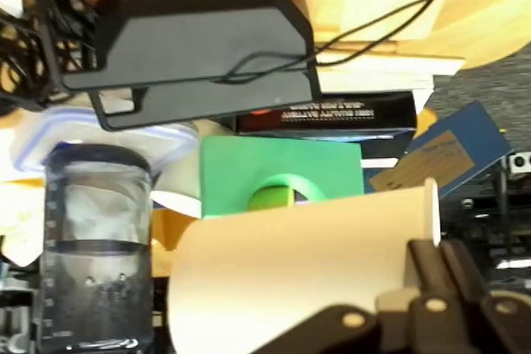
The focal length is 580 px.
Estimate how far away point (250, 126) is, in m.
0.530
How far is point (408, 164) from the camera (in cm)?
68.8
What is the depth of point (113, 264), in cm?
51.1
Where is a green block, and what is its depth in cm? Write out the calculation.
Location: (249, 163)
Edges: (200, 177), (360, 164)
Size in the image = sqrt((360 - 200)^2 + (177 - 164)^2) = 161 px
Real size ≈ 15.2 cm
Distance from the camera = focal length * real size / size in the image = 580 * 15.2 / 161 = 54.8 cm
